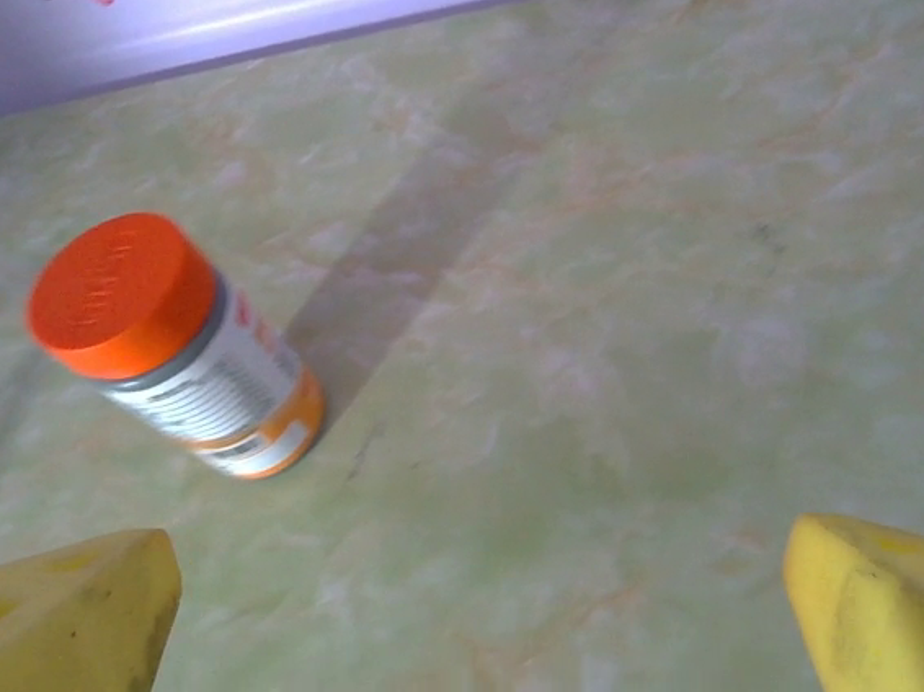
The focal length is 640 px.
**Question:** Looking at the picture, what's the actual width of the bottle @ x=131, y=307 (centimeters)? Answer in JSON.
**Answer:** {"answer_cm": 5.0}

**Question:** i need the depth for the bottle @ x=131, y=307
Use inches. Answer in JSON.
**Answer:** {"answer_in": 7.0}

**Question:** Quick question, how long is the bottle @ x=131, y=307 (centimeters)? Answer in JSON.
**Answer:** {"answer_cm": 11.1}

